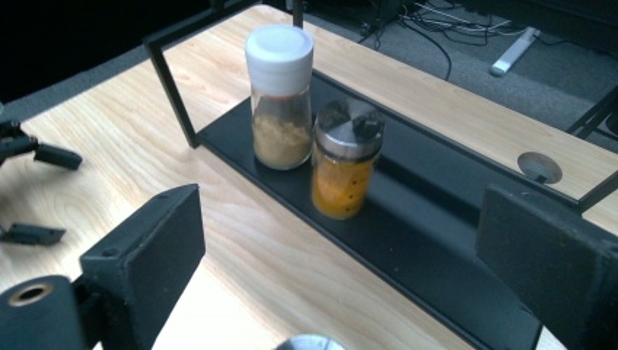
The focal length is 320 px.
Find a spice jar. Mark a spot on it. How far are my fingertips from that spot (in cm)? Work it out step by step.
Where the fingertips would meet: pixel (333, 194), depth ≈ 11.2 cm
Spice jar: pixel (349, 134), depth ≈ 24.1 cm
Forward = object depth − fingertip depth = 24.1 − 11.2 = 12.9 cm
Right of the fingertips ≈ 2.2 cm
Down from the fingertips ≈ -3.7 cm
Straight-line distance = √(forward² + right² + down²) = √(12.9² + 2.2² + (-3.7)²) = 13.6 cm
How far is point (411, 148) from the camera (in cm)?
37.9
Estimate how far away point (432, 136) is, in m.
0.39
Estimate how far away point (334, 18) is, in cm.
195.8
